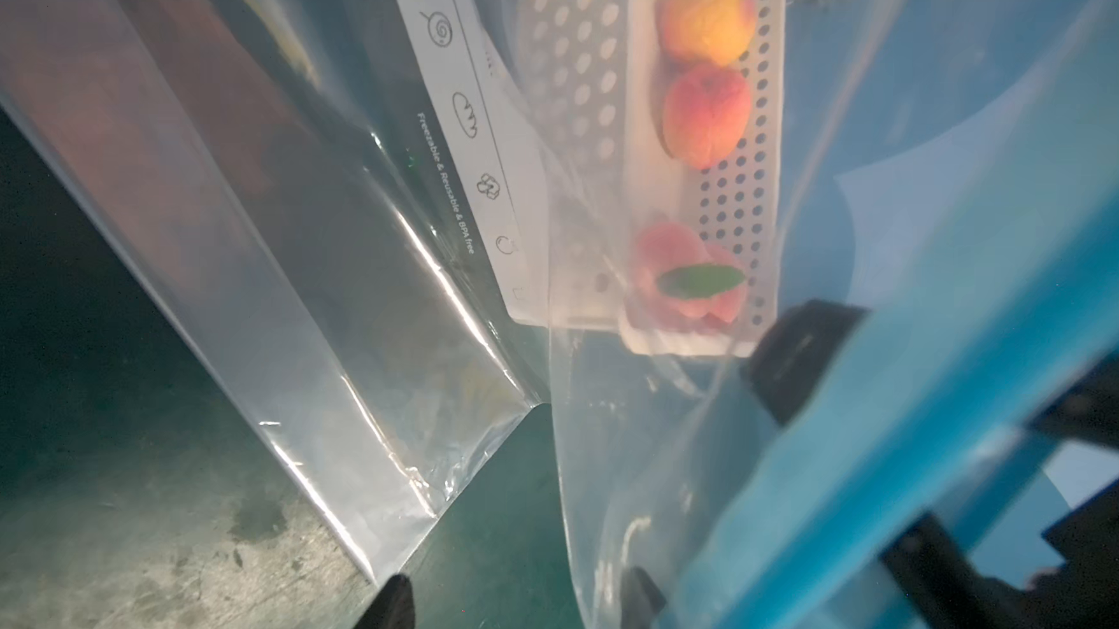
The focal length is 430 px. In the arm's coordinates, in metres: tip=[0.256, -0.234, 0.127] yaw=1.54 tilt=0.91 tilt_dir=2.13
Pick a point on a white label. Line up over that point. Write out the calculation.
White label: at (490, 136)
Where the gripper would land: (315, 466)
Gap right in the image ≈ 0.087 m
Gap up in the image ≈ 0.147 m
Image right, in the arm's axes = (cos(yaw), sin(yaw)) = (cos(1.54), sin(1.54)) = (0.031, 1.000)
Image up, in the arm's axes = (-sin(yaw), cos(yaw)) = (-1.000, 0.031)
Move = gap right · image right + gap up · image up = 0.087 · (0.031, 1.000) + 0.147 · (-1.000, 0.031) = (-0.144, 0.092) m
New position = tip + move = (0.256, -0.234) + (-0.144, 0.092) = (0.112, -0.142) m
Length of the move = √((-0.144)² + 0.092²) = 0.171 m
Already lined up (within 0.02 m)? 0.171 ≥ 0.02, so no
